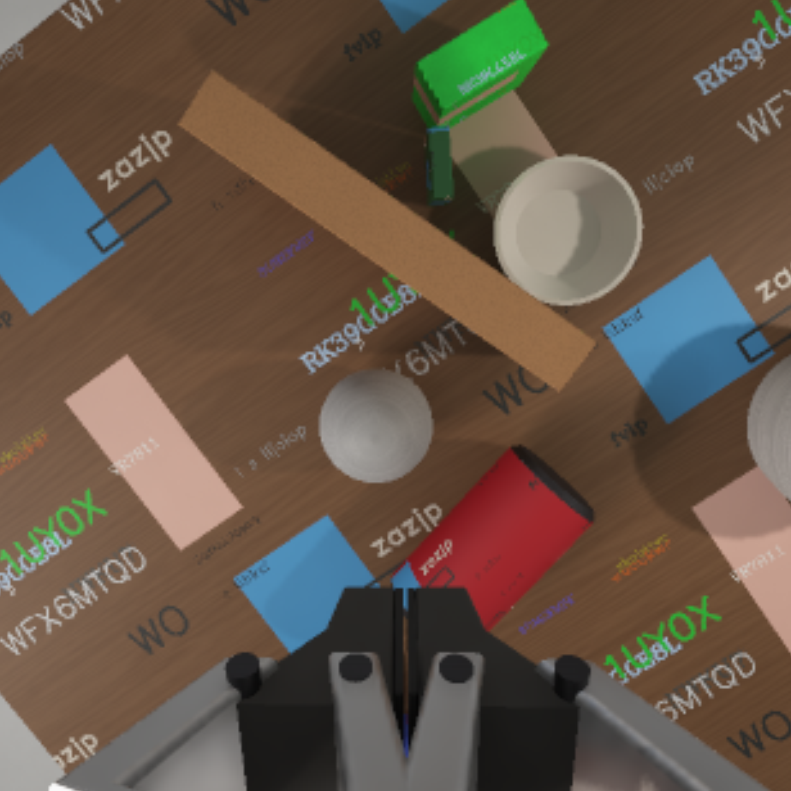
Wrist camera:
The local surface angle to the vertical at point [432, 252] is 90 deg.
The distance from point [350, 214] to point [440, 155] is 8.9 centimetres.
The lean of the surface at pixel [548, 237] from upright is 90 deg.
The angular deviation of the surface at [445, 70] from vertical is 90 deg.
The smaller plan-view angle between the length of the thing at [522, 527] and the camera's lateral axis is 49 deg.
